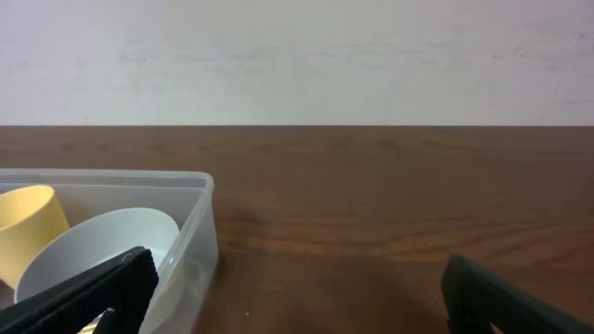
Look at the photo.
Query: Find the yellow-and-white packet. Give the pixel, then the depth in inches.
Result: I can't find the yellow-and-white packet in this picture.
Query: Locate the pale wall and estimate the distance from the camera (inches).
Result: (297, 56), 20.9 inches
